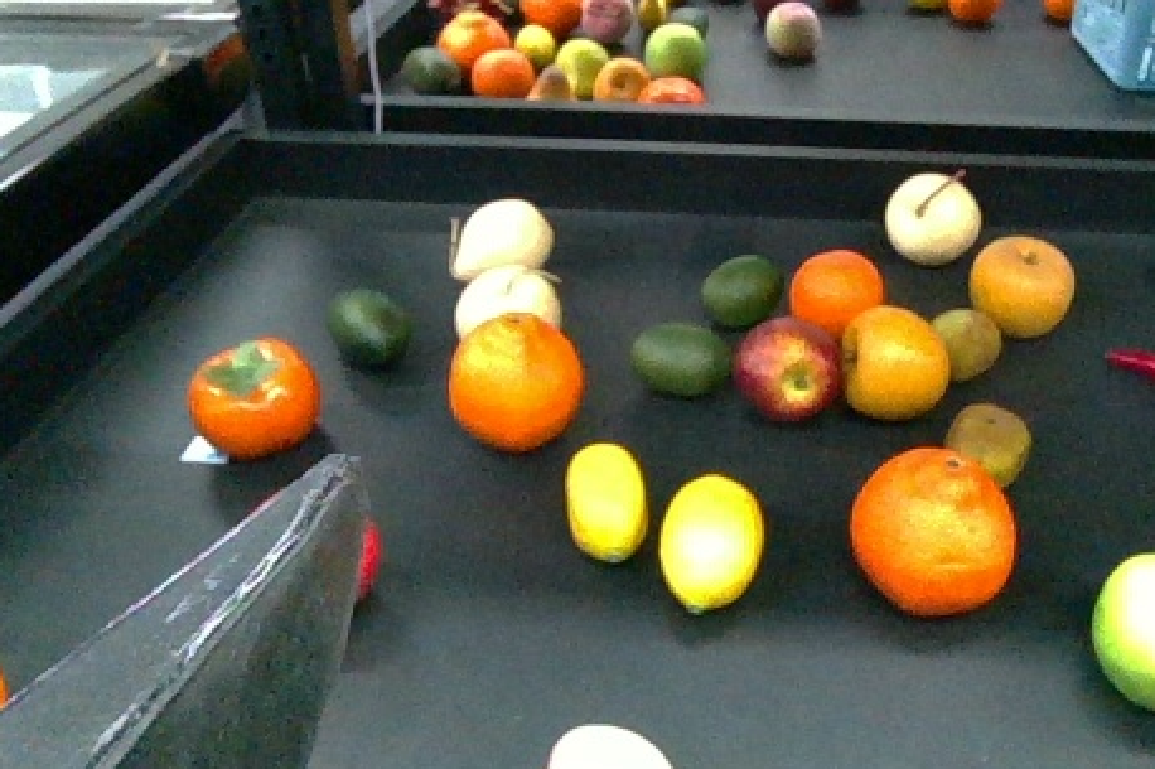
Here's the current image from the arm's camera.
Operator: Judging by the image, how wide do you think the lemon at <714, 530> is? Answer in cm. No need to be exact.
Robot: 6 centimeters.
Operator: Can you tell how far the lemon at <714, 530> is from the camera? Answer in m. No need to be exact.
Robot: 0.62 meters.
